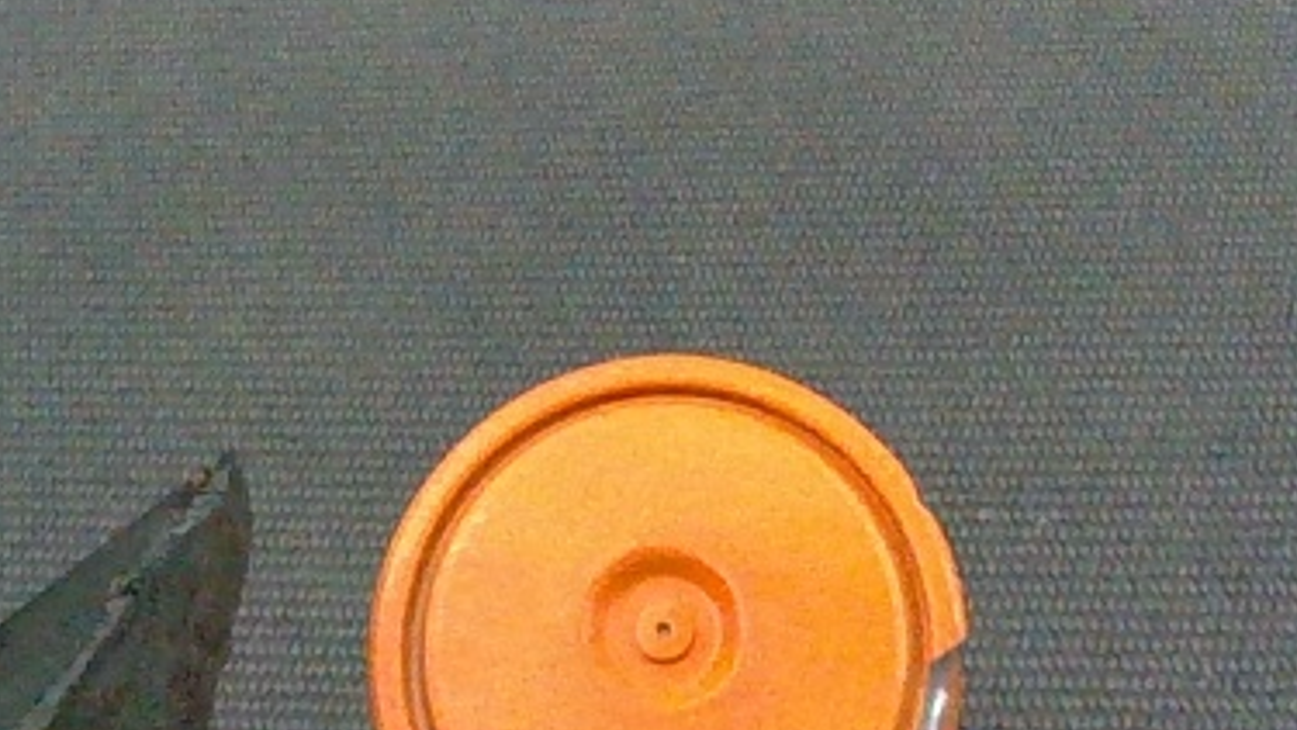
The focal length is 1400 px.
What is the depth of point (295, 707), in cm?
18.3
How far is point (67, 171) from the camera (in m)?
0.241
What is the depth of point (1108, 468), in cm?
19.4
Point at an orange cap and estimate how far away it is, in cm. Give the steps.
Position in the image: (665, 631)
Opposite edges: (375, 667), (952, 667)
Size in pixels = 952 - 375 = 577 px
Physical size: about 4.2 cm
Distance from the camera = focal length * physical size / size in pixels = 1400 * 4.2 / 577 = 10.2 cm
